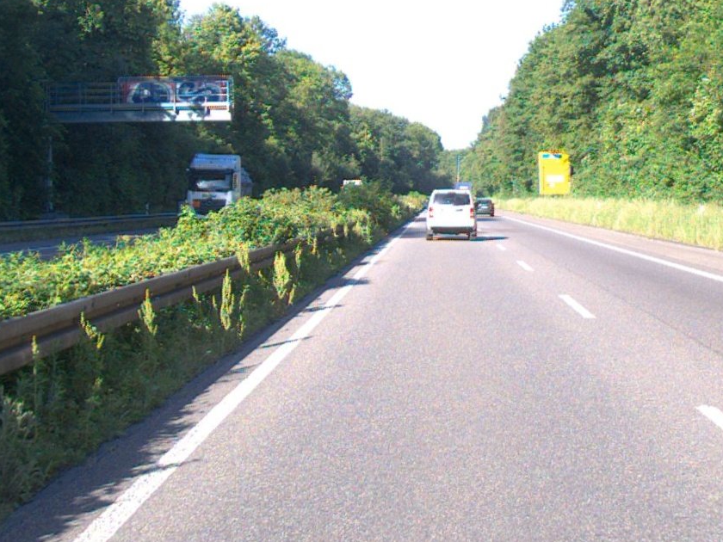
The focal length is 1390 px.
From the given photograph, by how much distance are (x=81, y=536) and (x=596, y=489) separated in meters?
2.67

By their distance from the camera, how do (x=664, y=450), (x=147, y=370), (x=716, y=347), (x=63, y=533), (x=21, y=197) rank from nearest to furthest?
(x=63, y=533)
(x=664, y=450)
(x=147, y=370)
(x=716, y=347)
(x=21, y=197)

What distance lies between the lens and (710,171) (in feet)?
198

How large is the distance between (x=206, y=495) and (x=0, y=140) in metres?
57.5

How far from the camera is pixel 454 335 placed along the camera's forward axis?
601 inches

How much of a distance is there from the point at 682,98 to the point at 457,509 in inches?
2317

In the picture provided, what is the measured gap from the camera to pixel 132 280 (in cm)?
1309

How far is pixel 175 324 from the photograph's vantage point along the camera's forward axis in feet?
44.8

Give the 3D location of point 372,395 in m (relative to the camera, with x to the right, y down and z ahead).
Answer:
(0.09, 0.90, 10.66)

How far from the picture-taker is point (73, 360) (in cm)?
948

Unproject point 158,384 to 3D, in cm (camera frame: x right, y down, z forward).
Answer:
(-147, 79, 1038)

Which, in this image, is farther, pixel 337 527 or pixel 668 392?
pixel 668 392

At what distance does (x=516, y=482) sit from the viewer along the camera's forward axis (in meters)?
7.51

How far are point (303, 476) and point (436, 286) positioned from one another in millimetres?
16371

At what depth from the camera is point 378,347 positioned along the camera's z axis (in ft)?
46.3

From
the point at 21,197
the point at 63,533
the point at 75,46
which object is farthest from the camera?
the point at 75,46

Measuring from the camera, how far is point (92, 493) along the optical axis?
7.30 metres

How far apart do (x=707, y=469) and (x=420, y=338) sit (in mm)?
7404

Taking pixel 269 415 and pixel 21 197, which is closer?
pixel 269 415

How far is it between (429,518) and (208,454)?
201cm

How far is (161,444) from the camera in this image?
8.74 meters

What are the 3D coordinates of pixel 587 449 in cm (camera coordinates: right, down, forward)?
(138, 104, 847)

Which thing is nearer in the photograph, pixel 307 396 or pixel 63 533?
pixel 63 533
